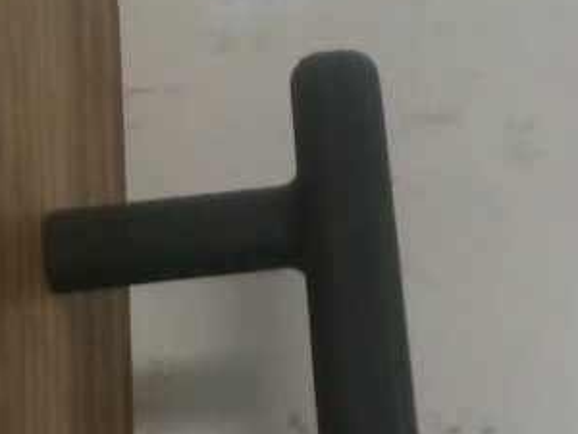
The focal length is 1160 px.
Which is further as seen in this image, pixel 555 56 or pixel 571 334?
pixel 555 56

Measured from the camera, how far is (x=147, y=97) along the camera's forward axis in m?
0.278

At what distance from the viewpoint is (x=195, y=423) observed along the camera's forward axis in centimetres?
24.6

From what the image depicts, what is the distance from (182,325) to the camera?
255mm

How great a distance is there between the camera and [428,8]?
0.277 metres

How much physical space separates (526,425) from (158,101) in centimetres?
11.3

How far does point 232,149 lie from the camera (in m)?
0.270

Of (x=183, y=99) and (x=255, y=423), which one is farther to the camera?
(x=183, y=99)

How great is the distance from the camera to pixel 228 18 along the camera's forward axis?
28.4cm

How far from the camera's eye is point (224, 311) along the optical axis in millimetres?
255

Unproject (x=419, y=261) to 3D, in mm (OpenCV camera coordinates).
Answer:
(28, 10, 254)

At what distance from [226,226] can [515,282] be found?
9.1cm

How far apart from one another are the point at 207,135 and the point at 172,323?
4.5 cm

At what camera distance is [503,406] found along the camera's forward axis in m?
0.238

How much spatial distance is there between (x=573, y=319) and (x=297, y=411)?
62mm

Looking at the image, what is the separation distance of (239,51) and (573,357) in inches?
4.18

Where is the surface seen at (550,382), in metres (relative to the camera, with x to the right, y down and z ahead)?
(0.055, 0.035, 0.239)

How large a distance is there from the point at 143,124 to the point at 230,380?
65mm

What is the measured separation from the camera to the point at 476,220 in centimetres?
25.5

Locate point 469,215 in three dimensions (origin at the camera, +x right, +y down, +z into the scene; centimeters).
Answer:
(4.0, -0.1, 25.6)
